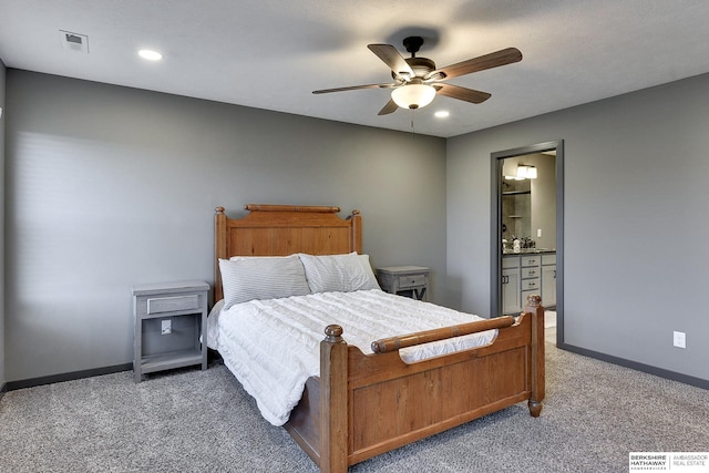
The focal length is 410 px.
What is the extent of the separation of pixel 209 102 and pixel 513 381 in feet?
11.3

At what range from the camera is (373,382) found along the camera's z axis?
203cm

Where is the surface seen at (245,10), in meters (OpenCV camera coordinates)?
(-0.60, -1.23, 2.26)

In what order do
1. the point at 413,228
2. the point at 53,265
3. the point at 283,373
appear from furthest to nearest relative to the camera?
the point at 413,228 → the point at 53,265 → the point at 283,373

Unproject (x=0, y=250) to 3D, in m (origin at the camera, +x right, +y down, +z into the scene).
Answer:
(-2.57, 0.10, 2.99)

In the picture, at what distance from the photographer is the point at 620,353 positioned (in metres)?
3.70

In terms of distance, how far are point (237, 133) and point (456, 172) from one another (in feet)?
9.21

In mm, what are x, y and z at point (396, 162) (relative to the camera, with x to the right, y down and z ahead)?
(506, -905, 5031)

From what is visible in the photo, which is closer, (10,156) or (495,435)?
(495,435)

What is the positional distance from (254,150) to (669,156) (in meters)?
3.65

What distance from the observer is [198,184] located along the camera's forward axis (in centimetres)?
382

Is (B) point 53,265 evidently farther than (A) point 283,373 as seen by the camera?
Yes

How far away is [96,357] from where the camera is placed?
3410mm

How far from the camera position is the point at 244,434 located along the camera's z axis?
2.45 meters

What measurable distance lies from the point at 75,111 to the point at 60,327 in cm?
173

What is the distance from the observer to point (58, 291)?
3254 mm

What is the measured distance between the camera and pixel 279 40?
2.62 metres

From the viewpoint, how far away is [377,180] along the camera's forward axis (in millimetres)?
4891

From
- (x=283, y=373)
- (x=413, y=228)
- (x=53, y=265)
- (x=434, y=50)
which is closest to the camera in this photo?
(x=283, y=373)

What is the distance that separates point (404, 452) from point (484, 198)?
3421 mm

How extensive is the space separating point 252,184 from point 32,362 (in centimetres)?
228

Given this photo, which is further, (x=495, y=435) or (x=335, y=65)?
(x=335, y=65)

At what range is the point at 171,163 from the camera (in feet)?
12.1
